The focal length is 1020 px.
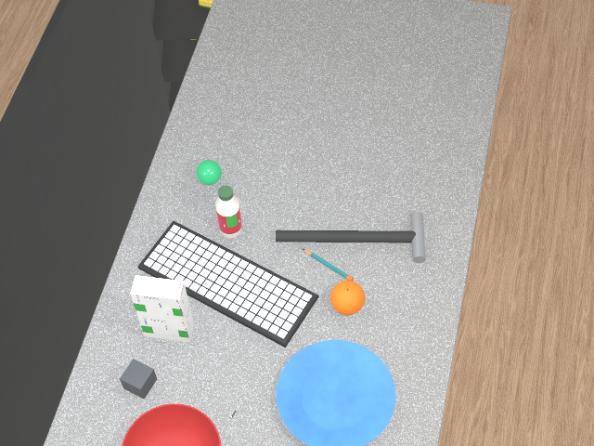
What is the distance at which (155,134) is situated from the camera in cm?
309.9

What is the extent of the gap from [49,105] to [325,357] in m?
0.85

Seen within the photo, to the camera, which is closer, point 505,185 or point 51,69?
point 51,69

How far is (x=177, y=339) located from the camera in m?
2.02

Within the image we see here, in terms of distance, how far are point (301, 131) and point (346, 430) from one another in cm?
71.6

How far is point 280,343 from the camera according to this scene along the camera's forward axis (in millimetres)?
2005

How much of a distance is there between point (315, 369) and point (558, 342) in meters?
1.20

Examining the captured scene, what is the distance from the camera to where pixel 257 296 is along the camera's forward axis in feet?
6.75

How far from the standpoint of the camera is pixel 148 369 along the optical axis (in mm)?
1942

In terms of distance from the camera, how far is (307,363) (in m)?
1.98

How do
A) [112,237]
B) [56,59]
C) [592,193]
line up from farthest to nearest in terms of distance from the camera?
[592,193] > [112,237] > [56,59]

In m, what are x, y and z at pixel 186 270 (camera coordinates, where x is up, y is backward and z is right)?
(-0.098, -2.091, -0.228)

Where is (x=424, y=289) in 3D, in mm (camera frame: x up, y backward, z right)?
(-136, -2075, 261)

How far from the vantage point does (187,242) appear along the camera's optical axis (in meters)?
2.13

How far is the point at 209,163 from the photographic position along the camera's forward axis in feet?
7.18

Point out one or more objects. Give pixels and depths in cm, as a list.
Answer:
- pencil [329,266]: 209.8 cm
- plate [336,394]: 195.2 cm

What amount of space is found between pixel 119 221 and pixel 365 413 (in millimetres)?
1226

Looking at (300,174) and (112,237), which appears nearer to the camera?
(300,174)
